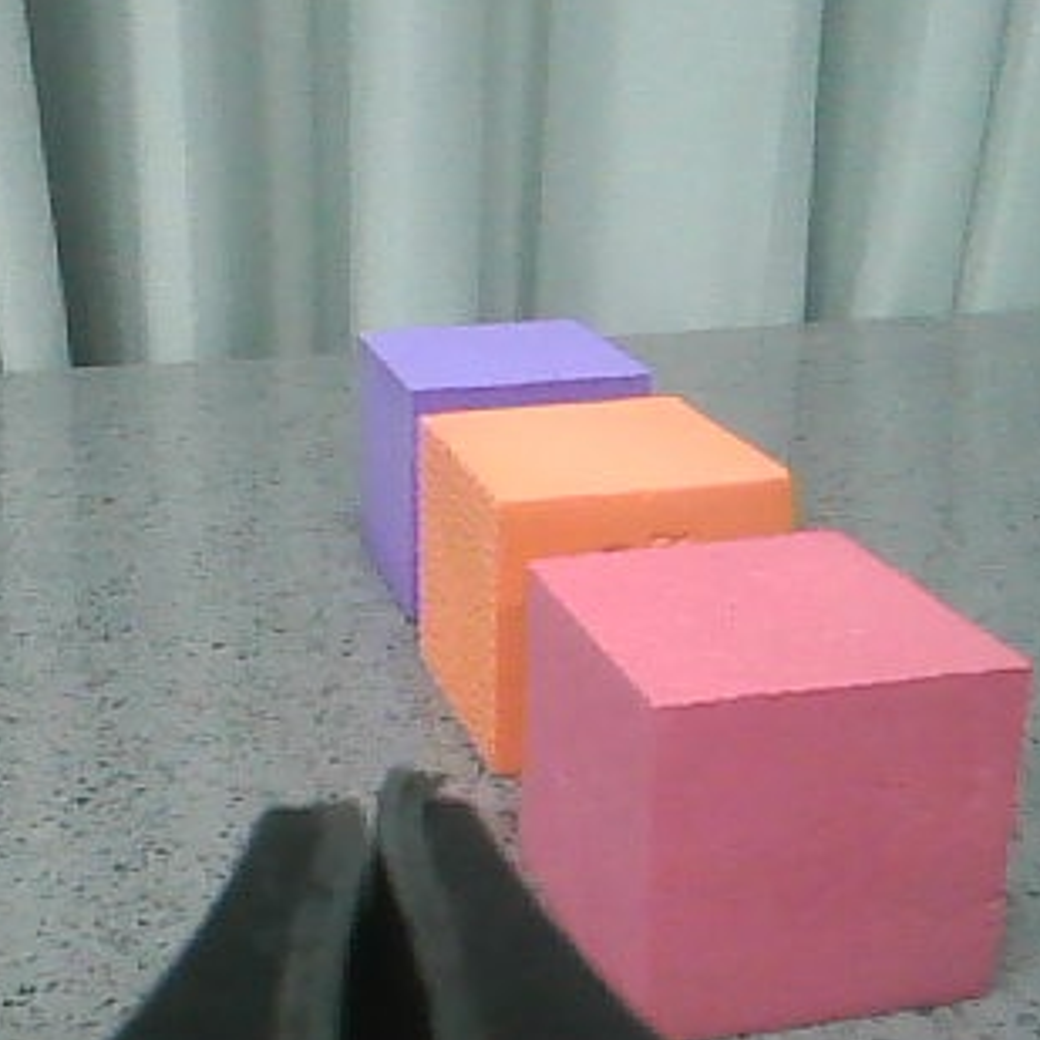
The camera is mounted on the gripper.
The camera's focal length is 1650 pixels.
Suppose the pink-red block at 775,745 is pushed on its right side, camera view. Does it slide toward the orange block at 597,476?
Yes.

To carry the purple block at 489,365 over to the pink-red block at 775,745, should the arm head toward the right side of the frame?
Yes.

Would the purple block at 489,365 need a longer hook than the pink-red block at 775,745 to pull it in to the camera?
Yes.

